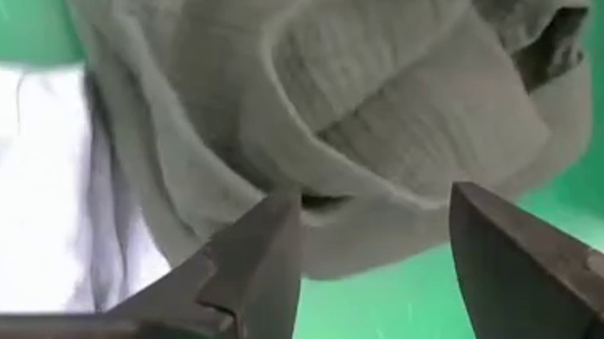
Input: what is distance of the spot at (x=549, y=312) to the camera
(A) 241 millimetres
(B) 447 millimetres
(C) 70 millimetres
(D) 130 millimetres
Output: (C) 70 millimetres
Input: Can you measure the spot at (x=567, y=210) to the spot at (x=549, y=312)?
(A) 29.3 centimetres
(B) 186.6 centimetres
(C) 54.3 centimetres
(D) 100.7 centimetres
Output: (A) 29.3 centimetres
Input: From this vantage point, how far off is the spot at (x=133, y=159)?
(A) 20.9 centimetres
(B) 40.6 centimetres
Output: (A) 20.9 centimetres
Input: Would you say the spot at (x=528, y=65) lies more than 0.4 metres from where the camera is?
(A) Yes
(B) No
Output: (B) No
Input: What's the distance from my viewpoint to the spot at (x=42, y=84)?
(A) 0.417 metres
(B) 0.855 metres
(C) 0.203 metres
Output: (C) 0.203 metres
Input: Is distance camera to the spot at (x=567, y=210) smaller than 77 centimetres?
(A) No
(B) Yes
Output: (B) Yes
